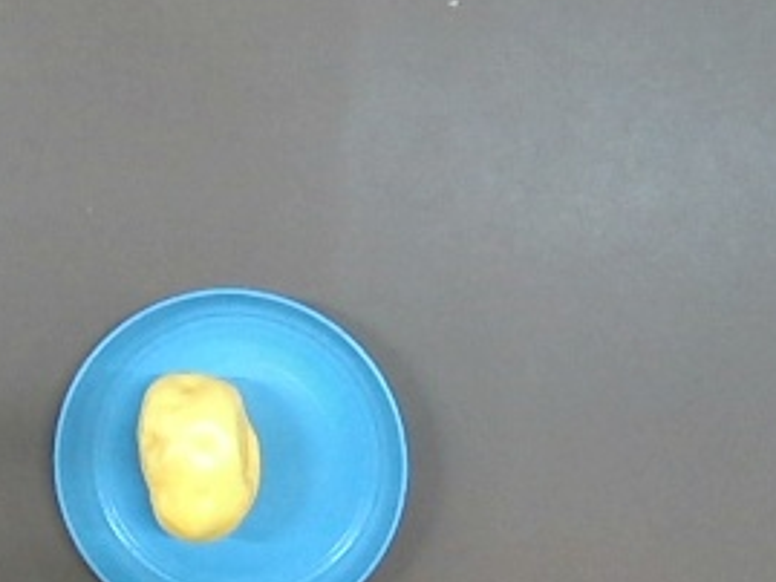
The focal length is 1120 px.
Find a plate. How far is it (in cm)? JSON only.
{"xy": [324, 522], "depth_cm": 64.3}
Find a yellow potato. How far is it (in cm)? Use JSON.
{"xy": [200, 450], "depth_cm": 58.7}
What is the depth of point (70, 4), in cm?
61.7
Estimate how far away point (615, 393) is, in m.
0.64
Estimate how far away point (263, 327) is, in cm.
63.1
